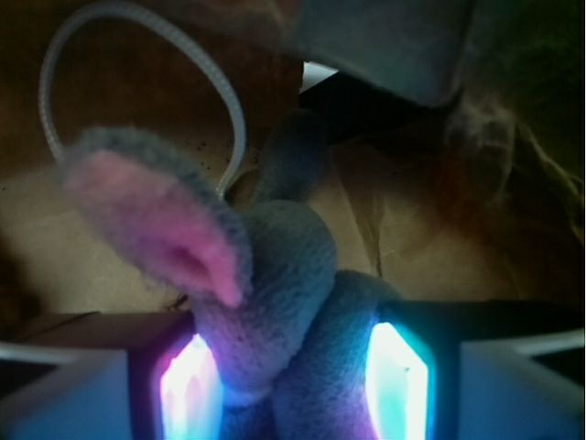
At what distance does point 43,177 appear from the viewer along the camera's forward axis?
70 millimetres

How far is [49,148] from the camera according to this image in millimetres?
70

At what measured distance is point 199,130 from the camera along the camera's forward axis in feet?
0.261

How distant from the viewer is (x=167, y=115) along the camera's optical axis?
0.251 feet

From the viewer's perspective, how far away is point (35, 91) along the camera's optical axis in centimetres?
6.4

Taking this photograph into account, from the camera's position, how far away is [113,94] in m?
0.071

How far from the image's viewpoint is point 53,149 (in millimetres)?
71

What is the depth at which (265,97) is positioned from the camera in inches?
3.18

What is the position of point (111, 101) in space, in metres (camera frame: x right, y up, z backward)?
(-0.041, 0.030, -0.071)

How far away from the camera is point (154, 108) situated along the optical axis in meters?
0.075
